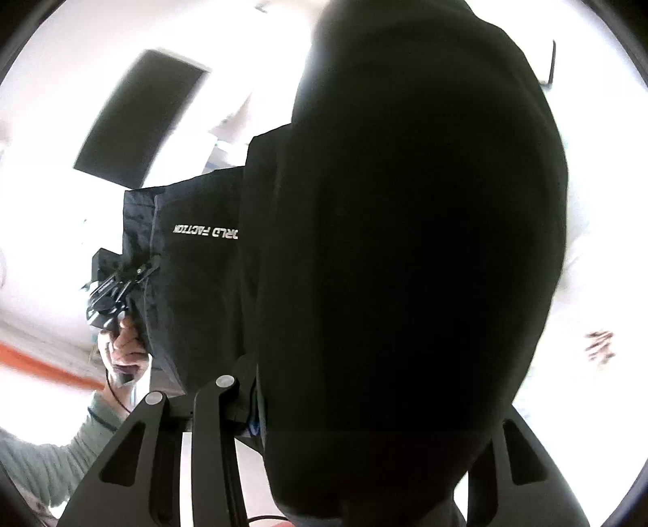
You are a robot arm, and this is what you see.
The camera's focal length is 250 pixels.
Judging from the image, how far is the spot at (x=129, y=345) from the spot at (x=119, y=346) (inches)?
0.7 inches

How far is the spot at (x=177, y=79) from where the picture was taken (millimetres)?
1046 millimetres

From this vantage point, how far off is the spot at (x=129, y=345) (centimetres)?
28.3 centimetres

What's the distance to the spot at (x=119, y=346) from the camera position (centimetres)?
27.0 centimetres

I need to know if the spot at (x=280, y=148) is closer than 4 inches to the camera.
no

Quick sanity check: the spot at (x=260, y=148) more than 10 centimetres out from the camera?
yes

